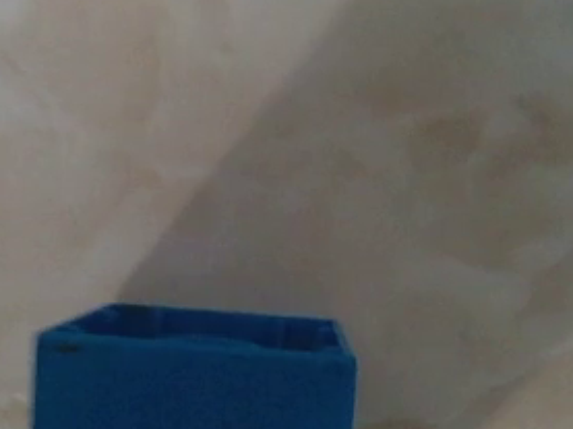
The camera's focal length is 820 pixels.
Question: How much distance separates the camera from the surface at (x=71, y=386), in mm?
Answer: It's about 77 mm away.

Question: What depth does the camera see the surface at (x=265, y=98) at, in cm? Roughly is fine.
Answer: The surface at (x=265, y=98) sits about 11 cm away.

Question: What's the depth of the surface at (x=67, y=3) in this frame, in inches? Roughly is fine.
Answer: Depth: 4 in.

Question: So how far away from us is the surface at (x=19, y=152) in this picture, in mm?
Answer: Looks like 110 mm.

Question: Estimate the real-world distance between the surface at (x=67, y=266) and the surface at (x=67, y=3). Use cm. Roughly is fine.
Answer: roughly 4 cm

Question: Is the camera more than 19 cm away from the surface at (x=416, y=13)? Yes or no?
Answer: No

